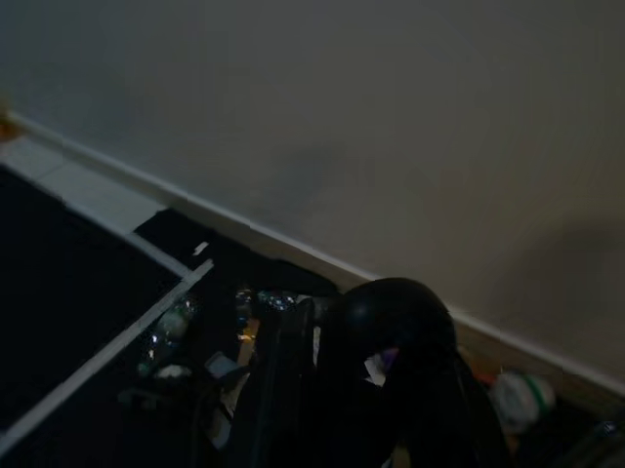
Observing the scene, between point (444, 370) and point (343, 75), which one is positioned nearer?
point (444, 370)

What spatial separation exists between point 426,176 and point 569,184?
8.26 inches

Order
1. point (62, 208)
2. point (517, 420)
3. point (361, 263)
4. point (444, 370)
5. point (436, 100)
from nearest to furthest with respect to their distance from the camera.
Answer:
point (444, 370) < point (436, 100) < point (517, 420) < point (361, 263) < point (62, 208)

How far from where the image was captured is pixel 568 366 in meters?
0.744

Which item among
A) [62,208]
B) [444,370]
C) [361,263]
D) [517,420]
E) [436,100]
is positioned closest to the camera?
[444,370]

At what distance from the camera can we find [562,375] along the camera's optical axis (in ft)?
2.493

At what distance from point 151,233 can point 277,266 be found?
0.404 metres

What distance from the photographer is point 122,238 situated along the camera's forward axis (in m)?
1.133

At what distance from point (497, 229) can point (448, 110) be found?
22.0 centimetres

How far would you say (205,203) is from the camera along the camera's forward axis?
1.113 m

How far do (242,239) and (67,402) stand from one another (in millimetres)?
535

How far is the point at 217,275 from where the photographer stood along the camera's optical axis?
3.369 feet

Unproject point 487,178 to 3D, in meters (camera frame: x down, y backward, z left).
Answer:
(-0.082, -0.614, -0.266)

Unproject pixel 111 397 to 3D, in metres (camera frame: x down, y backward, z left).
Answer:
(0.334, -0.791, 0.411)

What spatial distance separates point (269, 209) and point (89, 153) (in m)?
0.761

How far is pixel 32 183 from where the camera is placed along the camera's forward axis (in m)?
1.335

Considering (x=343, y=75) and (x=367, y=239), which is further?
(x=367, y=239)

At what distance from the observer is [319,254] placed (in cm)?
96.7

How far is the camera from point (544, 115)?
51.6cm

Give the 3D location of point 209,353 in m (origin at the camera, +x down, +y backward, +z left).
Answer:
(0.265, -0.862, 0.232)

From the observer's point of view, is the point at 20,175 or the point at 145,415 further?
the point at 20,175

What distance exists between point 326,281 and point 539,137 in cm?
58.2

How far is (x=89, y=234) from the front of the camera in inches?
45.09
